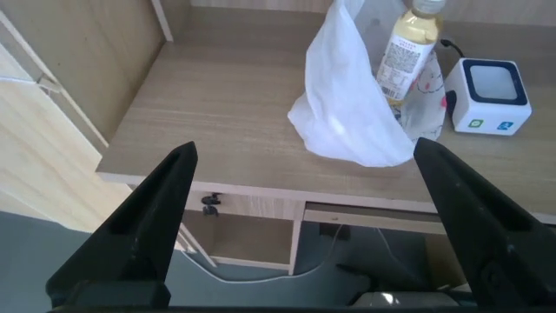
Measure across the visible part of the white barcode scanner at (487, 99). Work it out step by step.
Physical size ≈ 12.2 cm
Edge pixels: (485, 133), (490, 60)
Size in pixels = √((490 - 485)² + (133 - 60)²) = 73 px
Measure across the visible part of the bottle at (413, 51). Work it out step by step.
Physical size ≈ 6.0 cm
Edge pixels: (390, 39), (426, 58)
Size in pixels = √((426 - 390)² + (58 - 39)²) = 41 px
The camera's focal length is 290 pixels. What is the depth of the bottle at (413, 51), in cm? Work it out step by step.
Distance from the camera = focal length · physical size / size in pixels = 290 · 6.0 / 41 = 42.4 cm
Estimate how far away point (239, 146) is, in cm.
44.9
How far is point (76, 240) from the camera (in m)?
1.13
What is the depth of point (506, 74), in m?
0.46
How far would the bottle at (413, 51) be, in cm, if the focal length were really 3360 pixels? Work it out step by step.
Distance from the camera = focal length · physical size / size in pixels = 3360 · 6.0 / 41 = 491.7 cm
